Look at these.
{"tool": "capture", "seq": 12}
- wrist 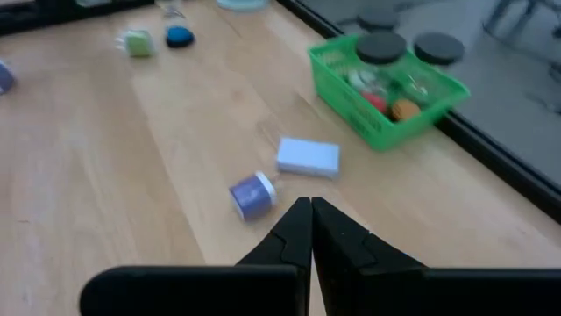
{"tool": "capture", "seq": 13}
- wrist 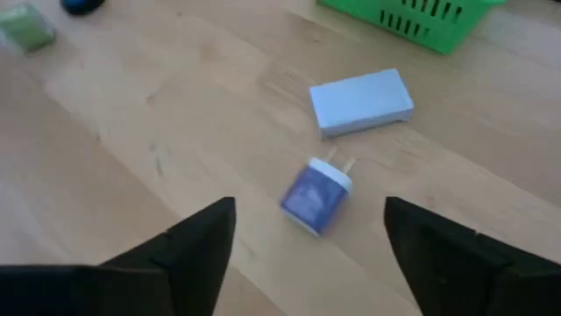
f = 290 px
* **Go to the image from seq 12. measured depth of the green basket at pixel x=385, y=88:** 12 in.
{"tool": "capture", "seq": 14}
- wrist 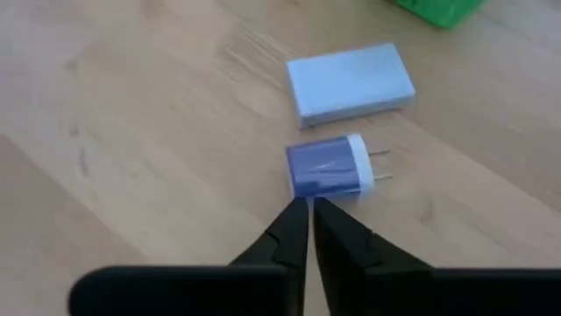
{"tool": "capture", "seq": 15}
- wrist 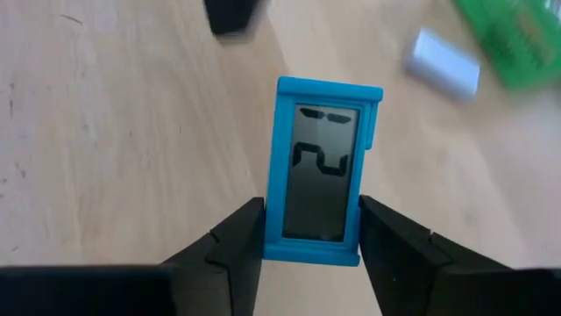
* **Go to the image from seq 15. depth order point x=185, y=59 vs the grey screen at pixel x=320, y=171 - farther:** Point x=185, y=59.
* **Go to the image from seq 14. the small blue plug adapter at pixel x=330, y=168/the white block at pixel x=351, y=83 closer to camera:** The small blue plug adapter.
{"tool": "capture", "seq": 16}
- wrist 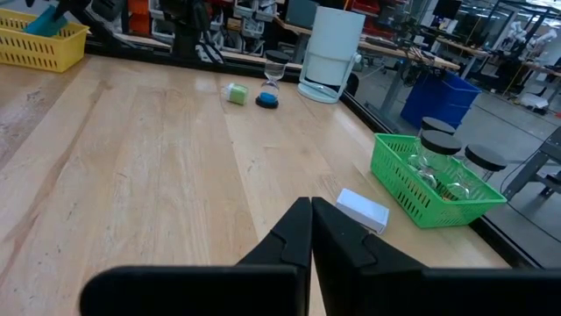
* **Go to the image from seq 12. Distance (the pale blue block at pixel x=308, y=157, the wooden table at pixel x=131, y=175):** 7 in.
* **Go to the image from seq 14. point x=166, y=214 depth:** 6 in.
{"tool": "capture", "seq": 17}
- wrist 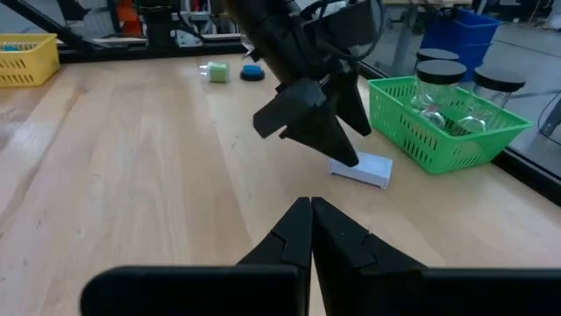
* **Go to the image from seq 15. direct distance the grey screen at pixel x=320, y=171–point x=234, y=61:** 5 in.
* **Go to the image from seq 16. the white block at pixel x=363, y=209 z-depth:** 13 in.
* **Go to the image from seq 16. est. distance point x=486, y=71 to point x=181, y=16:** 218 in.
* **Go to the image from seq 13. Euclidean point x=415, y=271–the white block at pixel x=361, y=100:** 5 in.
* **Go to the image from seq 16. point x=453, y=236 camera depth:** 14 in.
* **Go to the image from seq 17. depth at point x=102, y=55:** 22 in.
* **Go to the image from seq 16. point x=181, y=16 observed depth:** 22 in.
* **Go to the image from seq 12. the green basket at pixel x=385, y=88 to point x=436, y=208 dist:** 5 in.
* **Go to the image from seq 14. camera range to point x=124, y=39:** 7 in.
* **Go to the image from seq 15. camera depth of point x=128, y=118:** 7 in.
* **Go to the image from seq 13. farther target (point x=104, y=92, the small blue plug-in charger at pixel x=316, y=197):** Point x=104, y=92.
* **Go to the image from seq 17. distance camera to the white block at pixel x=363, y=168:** 11 in.
